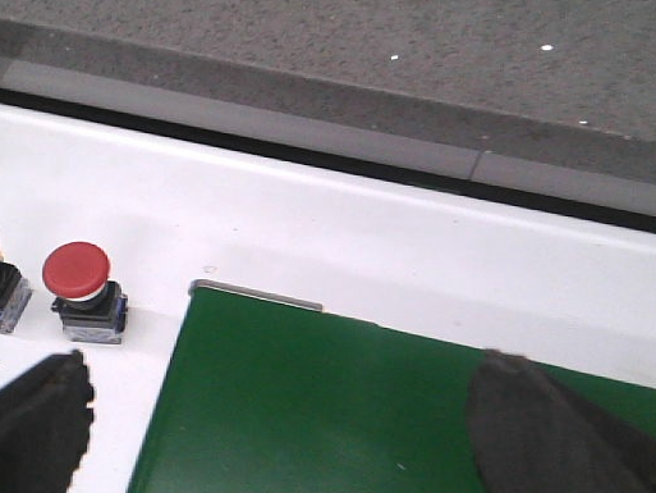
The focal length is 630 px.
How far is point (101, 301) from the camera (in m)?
0.389
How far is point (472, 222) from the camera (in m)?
0.491
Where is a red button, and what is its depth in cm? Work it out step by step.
Position in the image: (78, 268)
Opposite edges: (42, 270), (109, 270)
Span in the image = 109 - 42 = 67 px
True span: about 3.7 cm
Depth = focal length * true span / span in the image = 630 * 3.7 / 67 = 34.8 cm
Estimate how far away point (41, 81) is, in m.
0.509
